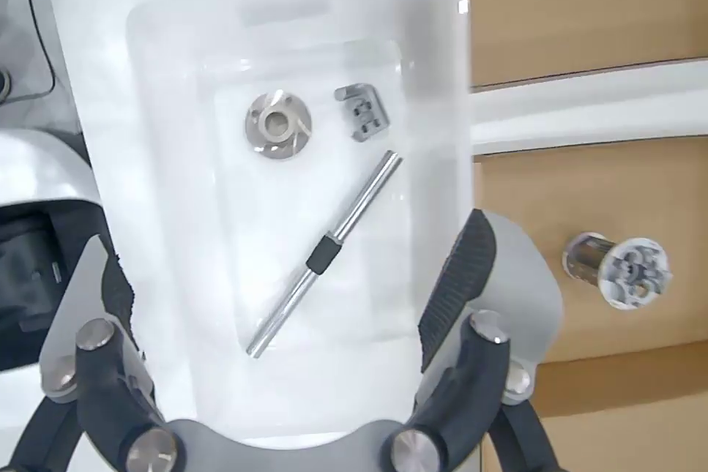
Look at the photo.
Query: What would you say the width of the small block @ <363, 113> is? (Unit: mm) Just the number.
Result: 30
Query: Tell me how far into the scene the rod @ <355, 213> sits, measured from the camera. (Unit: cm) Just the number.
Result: 31.4
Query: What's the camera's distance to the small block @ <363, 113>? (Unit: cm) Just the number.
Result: 29.9
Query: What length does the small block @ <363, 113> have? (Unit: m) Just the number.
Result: 0.047
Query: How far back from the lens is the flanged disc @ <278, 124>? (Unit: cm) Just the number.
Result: 30.4
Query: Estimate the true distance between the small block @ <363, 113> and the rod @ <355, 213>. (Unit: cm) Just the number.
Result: 8.8
